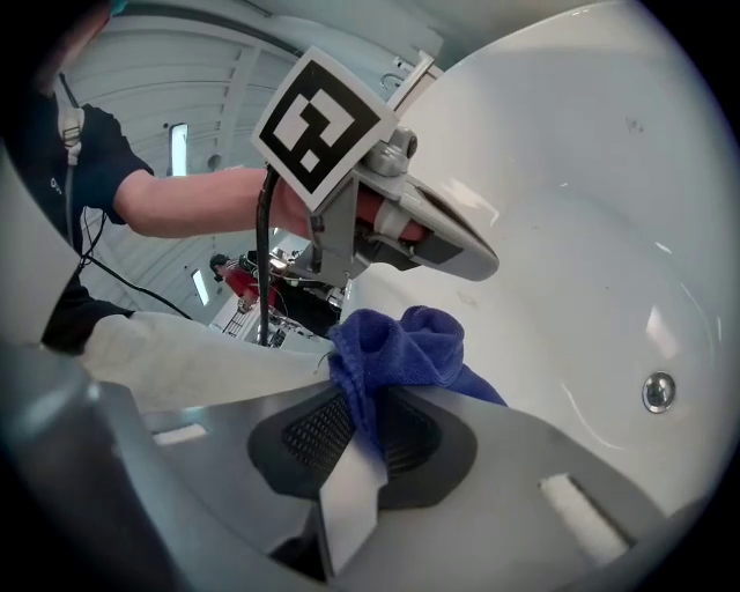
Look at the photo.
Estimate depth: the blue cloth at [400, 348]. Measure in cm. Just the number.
9.8

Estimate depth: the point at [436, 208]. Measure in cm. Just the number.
11.2

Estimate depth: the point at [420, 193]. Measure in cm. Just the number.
11.8

